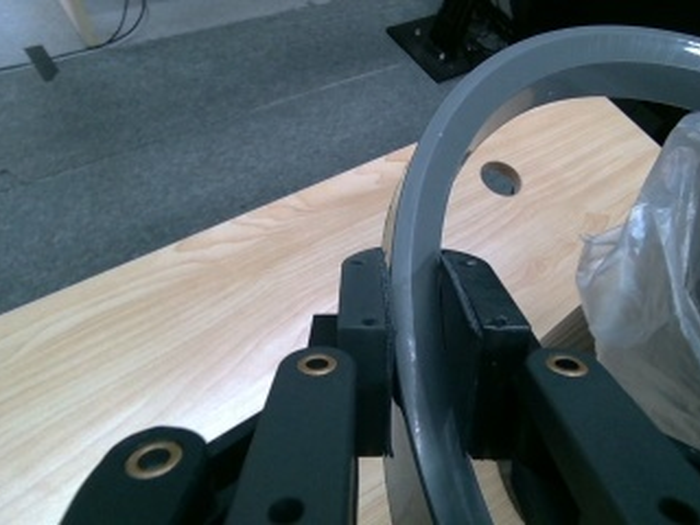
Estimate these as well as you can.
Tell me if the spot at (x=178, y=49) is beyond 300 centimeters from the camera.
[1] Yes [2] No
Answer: 2
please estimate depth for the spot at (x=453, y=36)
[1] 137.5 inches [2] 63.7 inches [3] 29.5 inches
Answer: 2
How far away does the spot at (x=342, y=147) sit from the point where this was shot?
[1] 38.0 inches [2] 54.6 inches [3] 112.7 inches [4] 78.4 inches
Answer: 2
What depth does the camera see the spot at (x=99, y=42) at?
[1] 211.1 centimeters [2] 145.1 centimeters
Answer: 2
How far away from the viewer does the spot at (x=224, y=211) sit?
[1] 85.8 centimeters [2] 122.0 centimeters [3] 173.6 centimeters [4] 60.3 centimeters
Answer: 2
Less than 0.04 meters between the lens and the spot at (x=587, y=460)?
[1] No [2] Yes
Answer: 1
